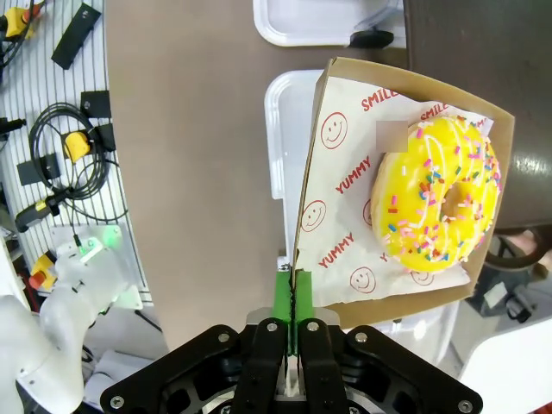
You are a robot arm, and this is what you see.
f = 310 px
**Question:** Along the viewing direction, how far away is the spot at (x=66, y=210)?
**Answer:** Measured from the camera, the spot at (x=66, y=210) is 25.4 inches away.

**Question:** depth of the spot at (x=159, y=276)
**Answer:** The spot at (x=159, y=276) sits 21.3 inches from the camera.

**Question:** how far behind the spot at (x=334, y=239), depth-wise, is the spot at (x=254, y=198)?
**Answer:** Taking the spot at (x=334, y=239) as the reference, the spot at (x=254, y=198) is farther away by 12.7 inches.

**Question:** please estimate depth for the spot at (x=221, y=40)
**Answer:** The distance from the camera to the spot at (x=221, y=40) is 15.7 inches.

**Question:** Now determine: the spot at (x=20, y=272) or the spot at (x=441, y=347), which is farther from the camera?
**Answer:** Comparing how far the spot at (x=20, y=272) and the spot at (x=441, y=347) are from the camera, the farther is the spot at (x=20, y=272).

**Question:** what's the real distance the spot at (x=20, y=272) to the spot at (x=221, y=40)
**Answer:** Measured point to point, the spot at (x=20, y=272) and the spot at (x=221, y=40) are 38.8 inches apart.

